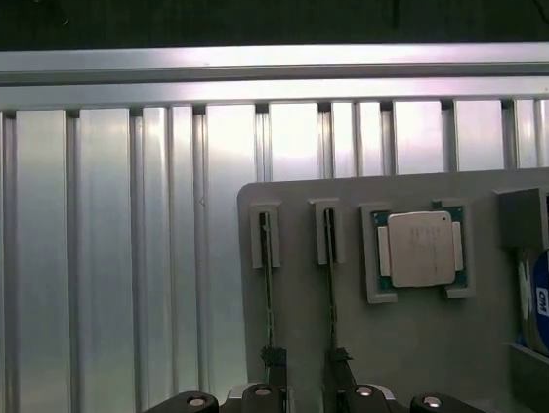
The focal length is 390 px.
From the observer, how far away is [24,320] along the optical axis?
0.242 meters

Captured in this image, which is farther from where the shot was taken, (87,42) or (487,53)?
(87,42)

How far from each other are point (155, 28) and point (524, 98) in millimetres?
1122

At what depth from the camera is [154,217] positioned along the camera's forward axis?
0.247 m

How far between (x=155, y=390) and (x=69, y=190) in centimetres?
13.7

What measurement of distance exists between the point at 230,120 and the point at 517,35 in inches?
50.02

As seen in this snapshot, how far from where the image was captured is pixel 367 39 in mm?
1142

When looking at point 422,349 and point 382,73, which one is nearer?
point 422,349

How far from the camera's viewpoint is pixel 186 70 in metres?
0.251

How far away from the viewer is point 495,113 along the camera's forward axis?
9.69 inches

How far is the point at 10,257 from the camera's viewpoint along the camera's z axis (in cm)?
24.6

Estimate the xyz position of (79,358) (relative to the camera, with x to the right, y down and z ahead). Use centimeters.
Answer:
(-12.2, 9.5, 24.1)

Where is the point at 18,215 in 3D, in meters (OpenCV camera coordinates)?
(-0.162, 0.006, 0.246)

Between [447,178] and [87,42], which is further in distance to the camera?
[87,42]

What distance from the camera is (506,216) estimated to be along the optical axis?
22.6 centimetres

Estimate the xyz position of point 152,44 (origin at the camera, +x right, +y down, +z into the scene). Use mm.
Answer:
(-353, -470, 1138)

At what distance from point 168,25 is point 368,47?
105.5 cm

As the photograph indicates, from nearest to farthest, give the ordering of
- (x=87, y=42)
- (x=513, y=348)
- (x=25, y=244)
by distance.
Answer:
(x=513, y=348) < (x=25, y=244) < (x=87, y=42)

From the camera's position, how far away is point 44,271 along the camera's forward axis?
244 mm

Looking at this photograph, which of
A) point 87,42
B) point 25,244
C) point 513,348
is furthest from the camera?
point 87,42

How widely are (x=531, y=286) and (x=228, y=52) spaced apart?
23.2 cm

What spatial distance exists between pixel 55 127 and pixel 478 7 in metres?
1.307

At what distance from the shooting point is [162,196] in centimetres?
24.8
